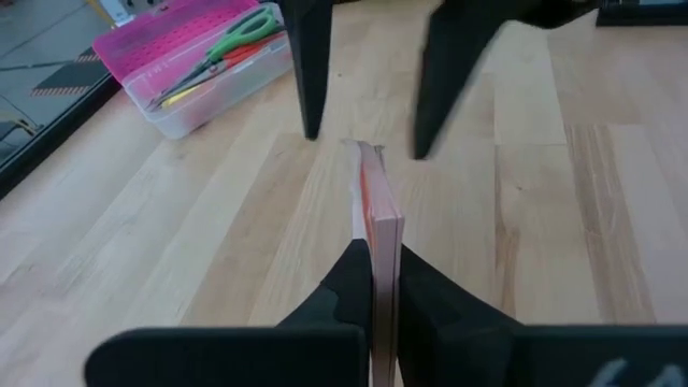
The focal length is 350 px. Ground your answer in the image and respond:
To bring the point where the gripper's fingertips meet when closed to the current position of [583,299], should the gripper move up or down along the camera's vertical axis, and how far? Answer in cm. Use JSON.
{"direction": "down", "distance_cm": 3.3}

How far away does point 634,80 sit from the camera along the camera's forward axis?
265mm

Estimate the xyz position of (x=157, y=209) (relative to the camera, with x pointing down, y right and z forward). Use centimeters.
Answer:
(1.1, -16.4, 30.0)

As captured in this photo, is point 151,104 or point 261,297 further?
point 151,104

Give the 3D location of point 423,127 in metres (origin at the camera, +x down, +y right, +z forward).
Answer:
(-0.025, 0.027, 0.125)

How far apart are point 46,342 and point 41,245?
110 millimetres

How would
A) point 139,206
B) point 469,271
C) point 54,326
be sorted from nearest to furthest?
point 469,271 → point 54,326 → point 139,206

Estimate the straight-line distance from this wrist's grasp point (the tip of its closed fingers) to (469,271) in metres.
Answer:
0.11

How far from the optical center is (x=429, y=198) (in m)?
0.24

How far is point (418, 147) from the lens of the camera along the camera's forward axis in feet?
0.42

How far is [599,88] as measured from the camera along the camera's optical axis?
268 millimetres

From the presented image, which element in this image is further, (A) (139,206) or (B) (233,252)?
(A) (139,206)

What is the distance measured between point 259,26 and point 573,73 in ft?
1.12

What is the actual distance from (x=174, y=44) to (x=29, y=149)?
226mm

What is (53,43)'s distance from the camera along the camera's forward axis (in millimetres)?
3648

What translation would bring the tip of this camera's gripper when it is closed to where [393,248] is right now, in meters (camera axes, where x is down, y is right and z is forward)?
(-0.007, 0.000, -0.032)

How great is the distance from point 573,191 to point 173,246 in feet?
0.92

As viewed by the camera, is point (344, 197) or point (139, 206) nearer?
point (344, 197)

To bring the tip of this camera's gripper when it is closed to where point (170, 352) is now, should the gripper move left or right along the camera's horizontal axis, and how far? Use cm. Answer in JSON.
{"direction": "left", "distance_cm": 2.8}

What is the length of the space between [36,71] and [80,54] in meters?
0.47

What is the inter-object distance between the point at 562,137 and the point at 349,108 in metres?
0.18

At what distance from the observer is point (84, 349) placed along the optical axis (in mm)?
223

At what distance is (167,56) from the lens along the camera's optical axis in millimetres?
423

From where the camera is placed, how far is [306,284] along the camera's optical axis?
0.712 feet

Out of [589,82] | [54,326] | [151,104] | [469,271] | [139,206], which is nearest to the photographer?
[469,271]

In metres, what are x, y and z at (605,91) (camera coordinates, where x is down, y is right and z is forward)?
(-0.080, 0.199, 0.264)

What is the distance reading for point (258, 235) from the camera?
0.25m
